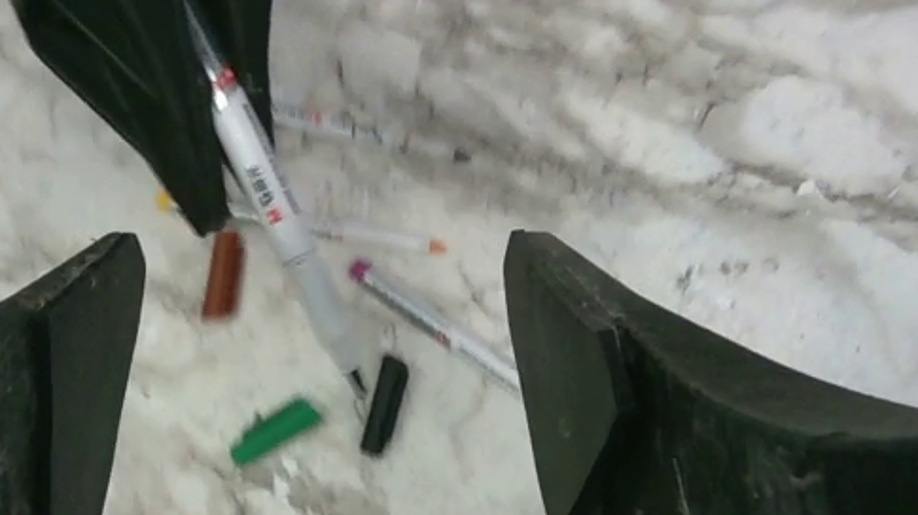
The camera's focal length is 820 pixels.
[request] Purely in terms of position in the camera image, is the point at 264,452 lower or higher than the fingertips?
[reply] Lower.
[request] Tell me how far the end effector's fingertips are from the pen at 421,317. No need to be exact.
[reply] 217mm.
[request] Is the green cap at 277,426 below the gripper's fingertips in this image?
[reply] Yes.
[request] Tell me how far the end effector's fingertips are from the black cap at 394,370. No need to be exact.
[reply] 217mm.
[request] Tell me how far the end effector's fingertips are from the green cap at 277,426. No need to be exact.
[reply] 233mm.
